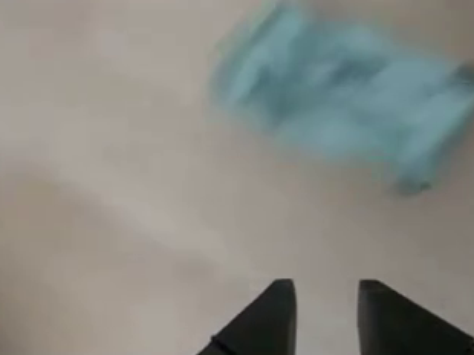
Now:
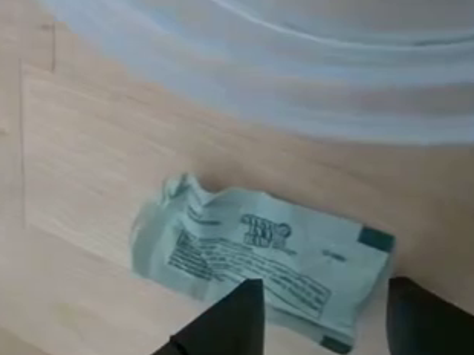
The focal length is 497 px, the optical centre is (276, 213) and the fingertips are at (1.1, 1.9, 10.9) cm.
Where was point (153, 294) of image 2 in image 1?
[225, 131]
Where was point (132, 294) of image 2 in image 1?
[203, 132]
